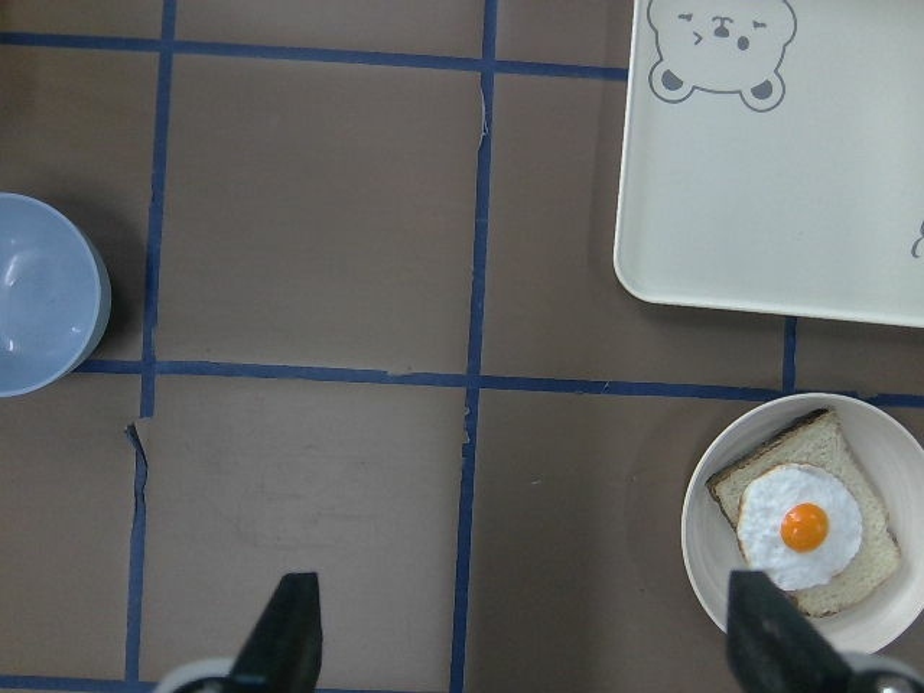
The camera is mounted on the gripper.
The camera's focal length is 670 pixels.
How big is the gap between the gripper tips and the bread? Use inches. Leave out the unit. 16.0
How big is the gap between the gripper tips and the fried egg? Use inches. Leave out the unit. 15.4
